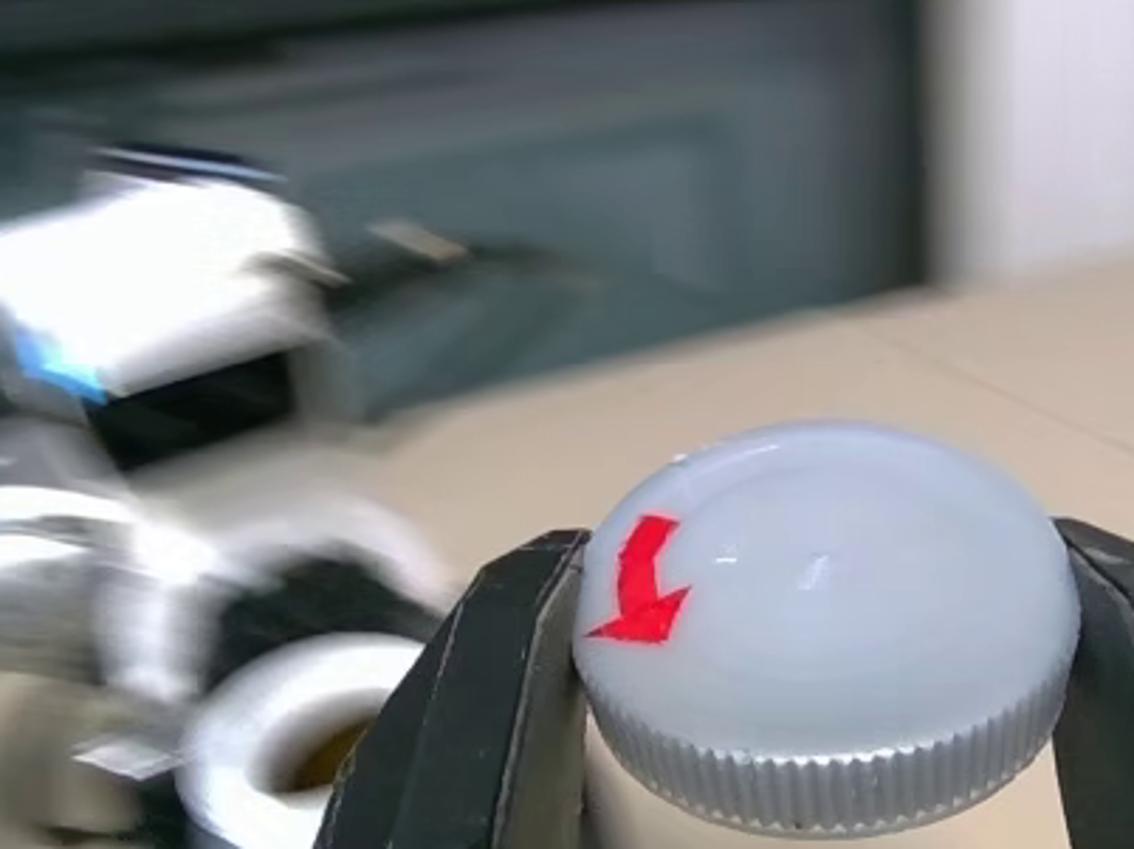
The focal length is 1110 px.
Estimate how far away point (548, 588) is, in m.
0.107
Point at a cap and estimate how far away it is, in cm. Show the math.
Position in the image: (830, 610)
Edges: (576, 628), (1076, 628)
Size in pixels = 1076 - 576 = 500 px
Actual size ~ 4.9 cm
Distance from the camera = focal length * actual size / size in pixels = 1110 * 4.9 / 500 = 10.9 cm
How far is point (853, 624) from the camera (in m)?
0.106
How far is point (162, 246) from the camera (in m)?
0.196
